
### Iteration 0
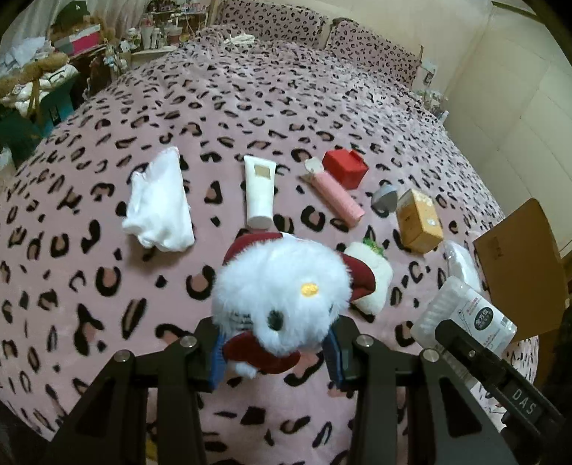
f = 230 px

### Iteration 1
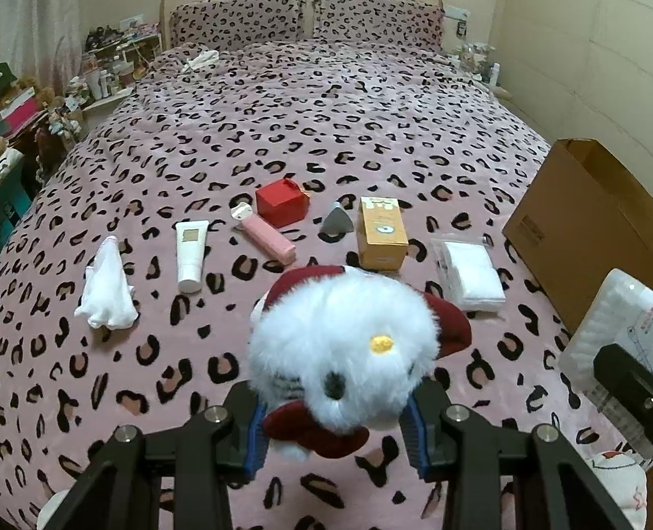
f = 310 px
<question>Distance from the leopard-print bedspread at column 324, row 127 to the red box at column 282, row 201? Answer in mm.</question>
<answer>293 mm</answer>
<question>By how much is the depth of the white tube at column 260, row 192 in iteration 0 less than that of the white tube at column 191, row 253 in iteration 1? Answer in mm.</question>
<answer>91 mm</answer>
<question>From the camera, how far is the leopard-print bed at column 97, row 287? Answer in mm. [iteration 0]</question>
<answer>168 mm</answer>
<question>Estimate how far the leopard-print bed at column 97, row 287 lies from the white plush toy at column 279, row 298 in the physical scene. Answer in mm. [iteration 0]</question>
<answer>213 mm</answer>
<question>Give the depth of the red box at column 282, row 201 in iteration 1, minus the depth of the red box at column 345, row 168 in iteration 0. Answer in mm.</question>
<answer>82 mm</answer>
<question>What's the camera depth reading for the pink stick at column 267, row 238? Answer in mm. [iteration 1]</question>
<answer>354 mm</answer>
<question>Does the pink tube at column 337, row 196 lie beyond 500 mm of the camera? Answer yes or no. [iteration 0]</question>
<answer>No</answer>
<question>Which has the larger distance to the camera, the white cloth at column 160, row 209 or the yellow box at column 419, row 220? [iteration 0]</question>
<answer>The yellow box</answer>
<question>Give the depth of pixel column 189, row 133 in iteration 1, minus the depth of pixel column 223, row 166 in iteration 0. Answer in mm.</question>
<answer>291 mm</answer>
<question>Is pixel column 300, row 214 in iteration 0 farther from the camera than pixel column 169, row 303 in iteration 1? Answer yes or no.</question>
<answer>No</answer>
